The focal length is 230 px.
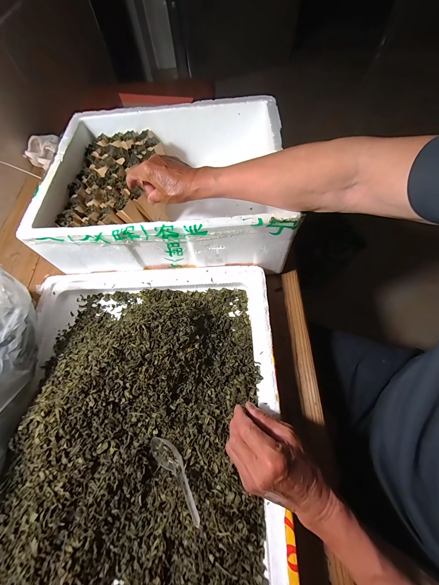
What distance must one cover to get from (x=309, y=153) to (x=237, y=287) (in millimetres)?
246

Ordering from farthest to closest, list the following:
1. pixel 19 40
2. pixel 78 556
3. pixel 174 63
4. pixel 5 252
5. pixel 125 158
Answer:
1. pixel 174 63
2. pixel 19 40
3. pixel 5 252
4. pixel 125 158
5. pixel 78 556

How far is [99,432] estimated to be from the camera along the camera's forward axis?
0.323 m

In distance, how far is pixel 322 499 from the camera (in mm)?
253

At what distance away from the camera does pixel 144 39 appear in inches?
62.25

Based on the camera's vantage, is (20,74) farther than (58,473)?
Yes

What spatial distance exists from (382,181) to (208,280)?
29.6 cm

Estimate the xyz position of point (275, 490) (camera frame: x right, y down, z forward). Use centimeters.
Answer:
(6.2, 21.9, 24.9)

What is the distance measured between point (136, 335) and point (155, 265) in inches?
5.94

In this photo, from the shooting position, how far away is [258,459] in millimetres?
256

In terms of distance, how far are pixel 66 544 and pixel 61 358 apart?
0.253 m

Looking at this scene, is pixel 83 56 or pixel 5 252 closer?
pixel 5 252

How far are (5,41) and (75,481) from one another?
2.032 metres

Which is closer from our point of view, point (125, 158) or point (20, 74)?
point (125, 158)

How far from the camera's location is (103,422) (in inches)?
12.84

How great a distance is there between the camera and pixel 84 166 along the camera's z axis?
50.4cm

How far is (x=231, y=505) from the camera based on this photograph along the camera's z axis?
0.293 metres

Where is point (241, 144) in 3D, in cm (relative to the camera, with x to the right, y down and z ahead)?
(5.5, -37.4, 57.2)

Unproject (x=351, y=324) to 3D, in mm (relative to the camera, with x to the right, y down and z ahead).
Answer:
(596, 144, 1023)

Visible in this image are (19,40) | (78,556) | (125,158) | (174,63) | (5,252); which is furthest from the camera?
(174,63)

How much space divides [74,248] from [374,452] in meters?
0.587

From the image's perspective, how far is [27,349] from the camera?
377mm

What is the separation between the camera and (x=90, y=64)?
1.296 meters
